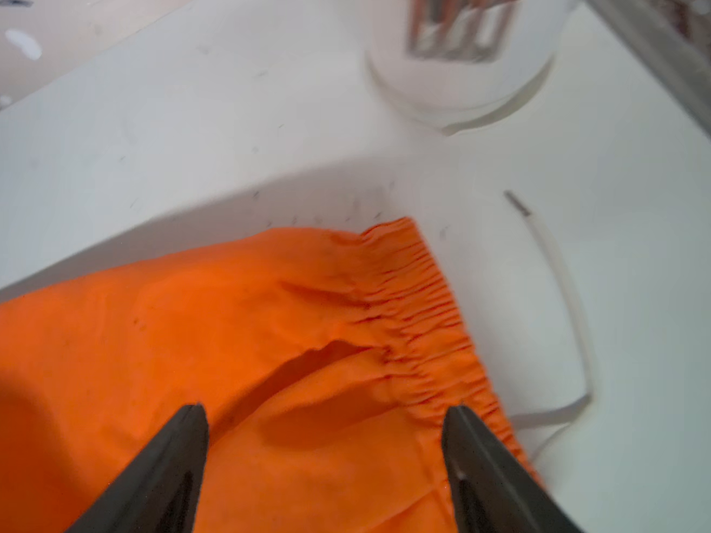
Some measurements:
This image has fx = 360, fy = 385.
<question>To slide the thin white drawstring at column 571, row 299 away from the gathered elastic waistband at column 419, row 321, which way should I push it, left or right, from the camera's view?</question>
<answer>right</answer>
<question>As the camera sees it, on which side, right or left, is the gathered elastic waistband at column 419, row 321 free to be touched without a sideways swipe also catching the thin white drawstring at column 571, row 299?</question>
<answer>left</answer>
